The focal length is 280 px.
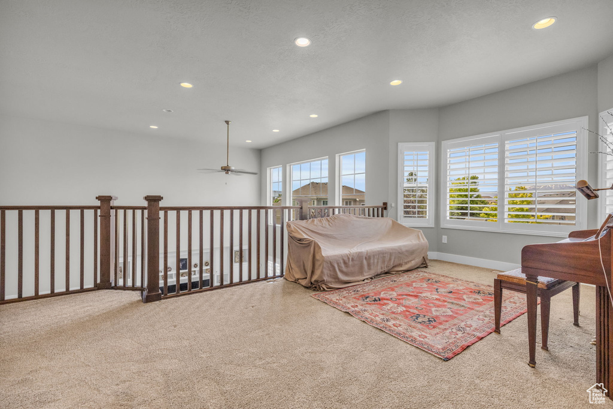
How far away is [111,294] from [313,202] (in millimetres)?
4499

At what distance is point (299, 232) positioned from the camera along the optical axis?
357 cm

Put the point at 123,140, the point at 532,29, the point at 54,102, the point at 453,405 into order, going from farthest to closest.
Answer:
the point at 123,140 → the point at 54,102 → the point at 532,29 → the point at 453,405

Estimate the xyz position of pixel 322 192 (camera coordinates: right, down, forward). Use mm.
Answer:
(372, -288, 6539)

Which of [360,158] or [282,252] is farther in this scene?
[360,158]

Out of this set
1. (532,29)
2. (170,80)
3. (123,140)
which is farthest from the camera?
(123,140)

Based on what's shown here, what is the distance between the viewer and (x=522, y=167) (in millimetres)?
3881

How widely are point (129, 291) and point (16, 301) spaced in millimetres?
924

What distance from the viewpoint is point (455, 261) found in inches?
182

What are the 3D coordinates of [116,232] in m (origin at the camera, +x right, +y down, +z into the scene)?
(-2.19, 0.32, 3.22)

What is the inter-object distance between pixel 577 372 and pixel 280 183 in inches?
270

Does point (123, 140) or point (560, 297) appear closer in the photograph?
point (560, 297)

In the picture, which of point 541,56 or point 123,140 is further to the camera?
point 123,140

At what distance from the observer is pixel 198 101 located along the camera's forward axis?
4.50 meters

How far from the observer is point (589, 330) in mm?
2123

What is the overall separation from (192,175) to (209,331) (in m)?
5.80

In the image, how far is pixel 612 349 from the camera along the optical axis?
4.59ft

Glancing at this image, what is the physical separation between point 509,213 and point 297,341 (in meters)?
3.71

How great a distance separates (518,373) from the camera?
1634 millimetres

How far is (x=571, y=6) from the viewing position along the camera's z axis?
2312 mm

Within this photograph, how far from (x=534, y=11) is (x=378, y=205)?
329cm

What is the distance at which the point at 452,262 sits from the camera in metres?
4.62

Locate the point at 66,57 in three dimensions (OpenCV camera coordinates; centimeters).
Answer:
(-265, -162, 308)
